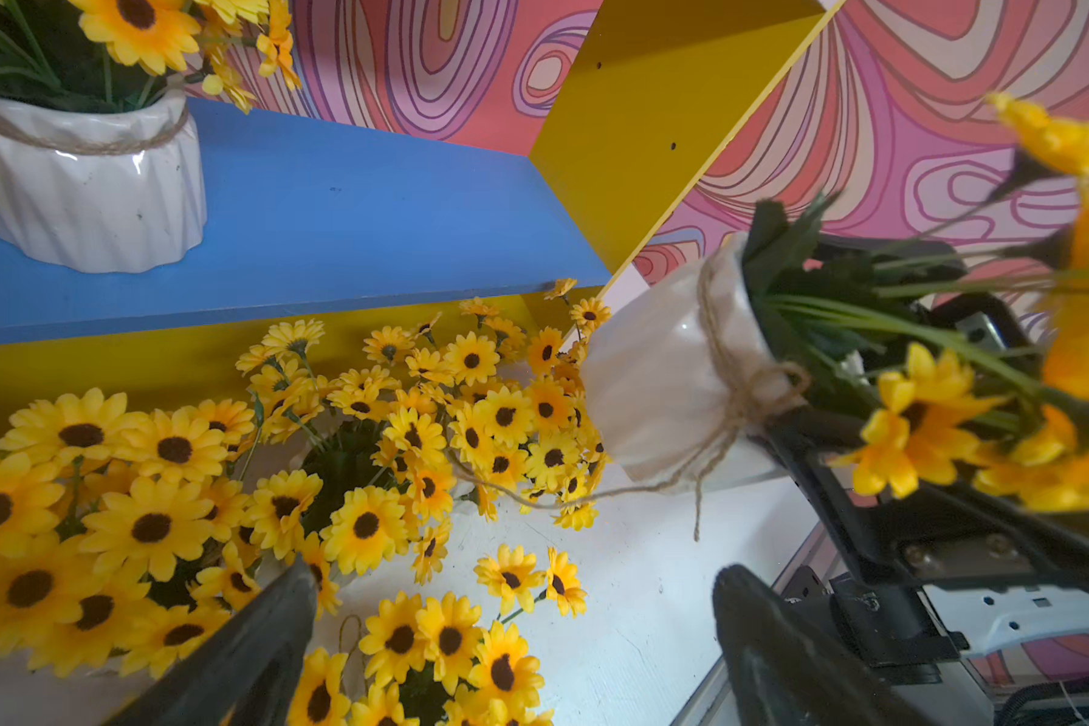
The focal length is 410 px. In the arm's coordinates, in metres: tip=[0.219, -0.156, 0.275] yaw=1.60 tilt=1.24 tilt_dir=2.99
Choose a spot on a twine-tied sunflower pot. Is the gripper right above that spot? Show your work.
Twine-tied sunflower pot: at (93, 180)
Where the gripper would land: (377, 663)
Offset right in the image ≈ -0.172 m
Offset up in the image ≈ 0.147 m
Image right, in the arm's axes = (cos(yaw), sin(yaw)) = (cos(1.60), sin(1.60)) = (-0.029, 1.000)
Image up, in the arm's axes = (-sin(yaw), cos(yaw)) = (-1.000, -0.029)
Move = offset right × image right + offset up × image up = -0.172 × (-0.029, 1.000) + 0.147 × (-1.000, -0.029) = (-0.142, -0.176) m
Goal = tip + move = (0.219, -0.156) + (-0.142, -0.176) = (0.077, -0.332) m
Length of the move = √((-0.142)² + (-0.176)²) = 0.226 m
Lined up (within 0.02 m)? 0.226 ≥ 0.02, so no
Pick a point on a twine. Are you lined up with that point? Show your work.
Twine: at (126, 147)
Where the gripper would land: (377, 663)
Offset right in the image ≈ -0.164 m
Offset up in the image ≈ 0.160 m
Image right, in the arm's axes = (cos(yaw), sin(yaw)) = (cos(1.60), sin(1.60)) = (-0.029, 1.000)
Image up, in the arm's axes = (-sin(yaw), cos(yaw)) = (-1.000, -0.029)
Move = offset right × image right + offset up × image up = -0.164 × (-0.029, 1.000) + 0.160 × (-1.000, -0.029) = (-0.155, -0.169) m
Goal = tip + move = (0.219, -0.156) + (-0.155, -0.169) = (0.064, -0.325) m
Length of the move = √((-0.155)² + (-0.169)²) = 0.229 m
Lined up (within 0.02 m)? 0.229 ≥ 0.02, so no
